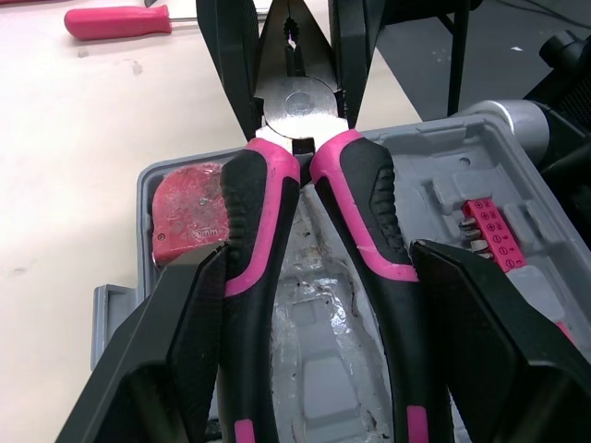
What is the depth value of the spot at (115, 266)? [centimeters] ~21.7 cm
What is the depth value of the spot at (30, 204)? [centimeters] ~24.0 cm
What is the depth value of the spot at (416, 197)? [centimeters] ~21.9 cm
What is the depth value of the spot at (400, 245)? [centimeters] ~8.4 cm
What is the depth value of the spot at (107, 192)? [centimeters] ~24.3 cm
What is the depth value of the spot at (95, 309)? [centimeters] ~17.0 cm
